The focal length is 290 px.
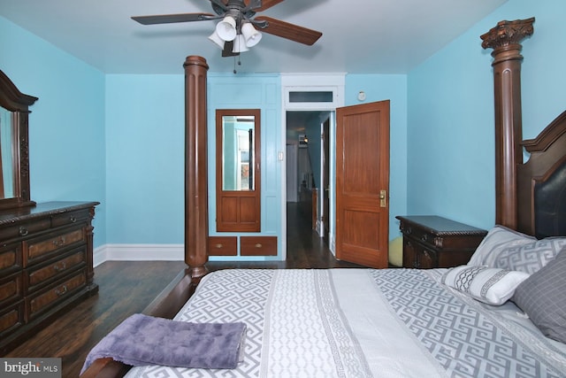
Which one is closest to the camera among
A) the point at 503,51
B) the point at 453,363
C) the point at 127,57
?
the point at 453,363

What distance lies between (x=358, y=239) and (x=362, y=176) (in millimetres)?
824

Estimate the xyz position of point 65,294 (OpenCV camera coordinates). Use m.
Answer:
(-1.96, 0.95, 2.63)

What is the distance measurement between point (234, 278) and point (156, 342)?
29.7 inches

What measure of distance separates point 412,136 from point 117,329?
389 cm

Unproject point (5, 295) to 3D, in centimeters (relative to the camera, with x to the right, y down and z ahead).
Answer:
(-196, 75, 206)

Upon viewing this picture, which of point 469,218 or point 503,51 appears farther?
point 469,218

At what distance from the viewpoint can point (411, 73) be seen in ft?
12.9

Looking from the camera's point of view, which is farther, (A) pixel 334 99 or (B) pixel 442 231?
(A) pixel 334 99

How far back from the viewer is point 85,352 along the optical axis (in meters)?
2.04

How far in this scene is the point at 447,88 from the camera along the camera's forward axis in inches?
122

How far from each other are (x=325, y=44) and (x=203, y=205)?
2.26 m

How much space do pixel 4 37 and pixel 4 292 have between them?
2241 millimetres

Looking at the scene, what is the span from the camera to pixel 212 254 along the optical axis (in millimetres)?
4109

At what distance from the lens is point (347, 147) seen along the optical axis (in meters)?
3.89

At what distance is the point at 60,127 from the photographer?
3250mm

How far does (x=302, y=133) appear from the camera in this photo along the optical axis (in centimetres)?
956

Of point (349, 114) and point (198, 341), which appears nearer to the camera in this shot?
point (198, 341)

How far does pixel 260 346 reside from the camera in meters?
1.01

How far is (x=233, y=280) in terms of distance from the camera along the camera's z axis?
1.67 metres

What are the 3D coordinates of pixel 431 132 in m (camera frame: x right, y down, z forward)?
(1.74, -0.66, 3.42)

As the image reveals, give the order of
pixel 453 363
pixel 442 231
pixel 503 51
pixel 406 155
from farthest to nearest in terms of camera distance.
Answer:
pixel 406 155 → pixel 442 231 → pixel 503 51 → pixel 453 363

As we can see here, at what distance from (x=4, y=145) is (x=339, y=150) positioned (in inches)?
138
